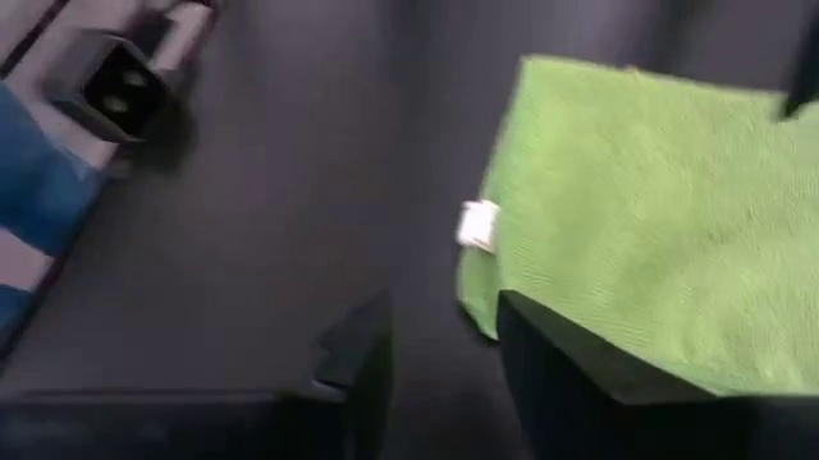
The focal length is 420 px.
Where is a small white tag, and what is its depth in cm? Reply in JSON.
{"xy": [479, 212], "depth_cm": 20.4}
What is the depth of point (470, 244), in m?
0.200
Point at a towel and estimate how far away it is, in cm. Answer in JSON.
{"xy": [653, 178], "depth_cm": 19.7}
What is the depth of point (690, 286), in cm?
17.6
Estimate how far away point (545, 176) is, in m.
0.204
